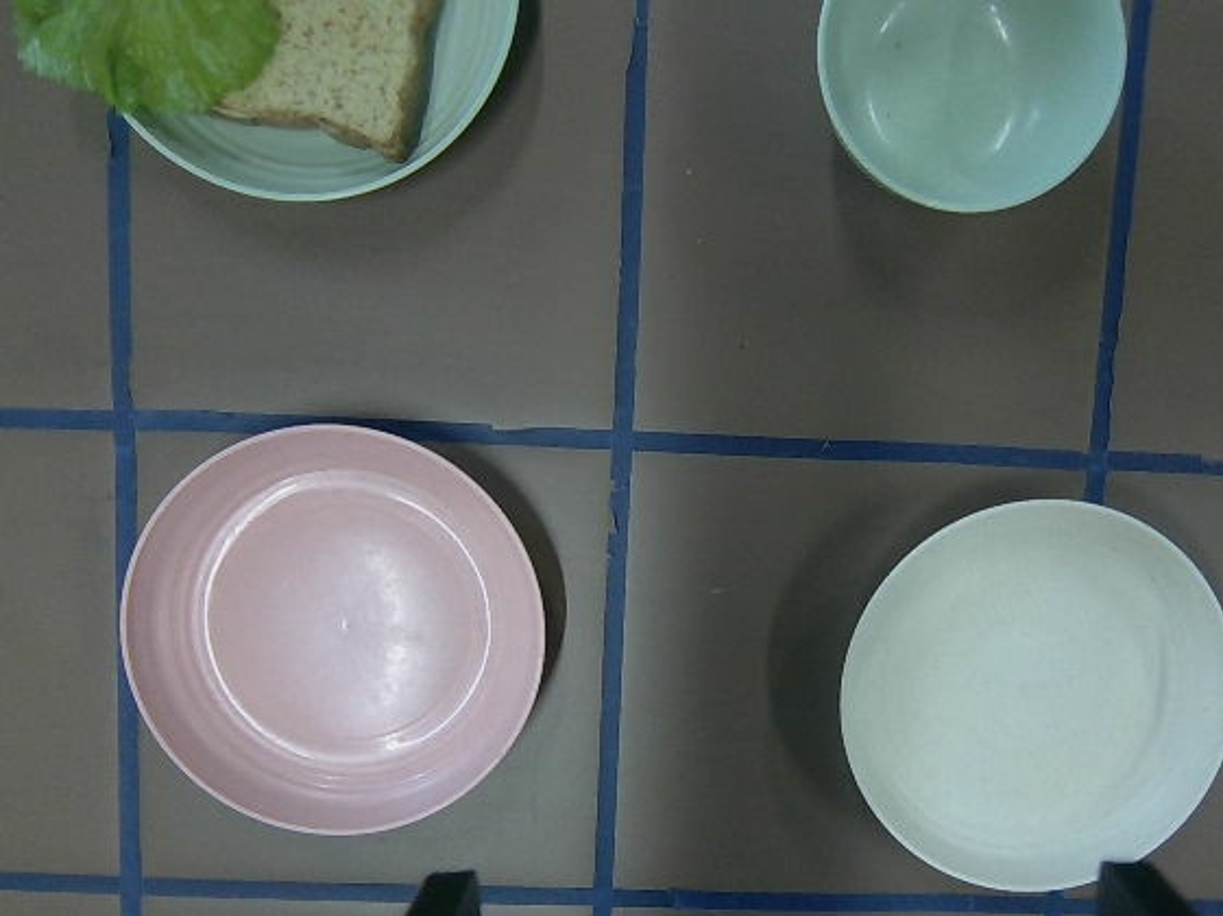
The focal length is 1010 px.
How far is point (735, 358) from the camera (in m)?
0.50
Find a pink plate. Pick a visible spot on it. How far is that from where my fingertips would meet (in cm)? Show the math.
Where the fingertips would meet: at (781, 890), depth ≈ 16.0 cm
Pink plate: at (332, 605), depth ≈ 50.7 cm
Ahead = object depth - fingertip depth = 50.7 - 16.0 = 34.7 cm
Right of the fingertips ≈ -19.9 cm
Down from the fingertips ≈ -1.8 cm
Distance = √(ahead² + right² + down²) = √(34.7² + (-19.9)² + (-1.8)²) = 40.0 cm
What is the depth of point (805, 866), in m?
0.54
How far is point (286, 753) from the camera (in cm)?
51.2
